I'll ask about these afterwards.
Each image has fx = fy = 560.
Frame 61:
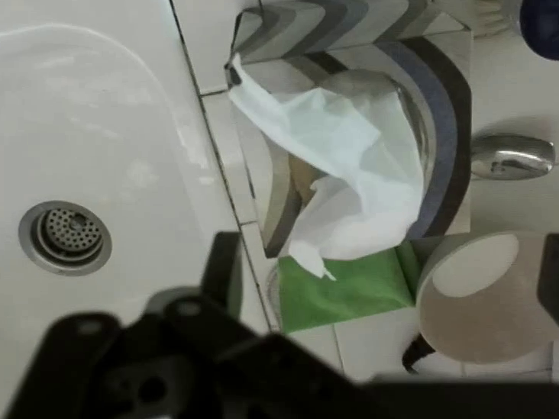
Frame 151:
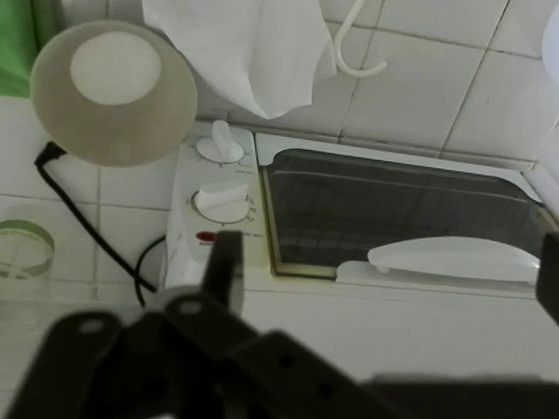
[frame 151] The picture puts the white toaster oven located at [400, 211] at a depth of 45.9 cm.
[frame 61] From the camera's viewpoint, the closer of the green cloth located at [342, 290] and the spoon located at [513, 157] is the spoon.
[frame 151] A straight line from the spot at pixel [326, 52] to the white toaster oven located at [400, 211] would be 15.3 cm long.
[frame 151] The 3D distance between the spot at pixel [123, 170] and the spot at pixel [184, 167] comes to 12.9 cm.
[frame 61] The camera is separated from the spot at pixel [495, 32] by 37.0 cm.
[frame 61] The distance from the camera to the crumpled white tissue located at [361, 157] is 21.0 cm.
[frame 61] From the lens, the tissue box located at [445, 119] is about 26.3 cm away.
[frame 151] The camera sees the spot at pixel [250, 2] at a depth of 44.9 cm.
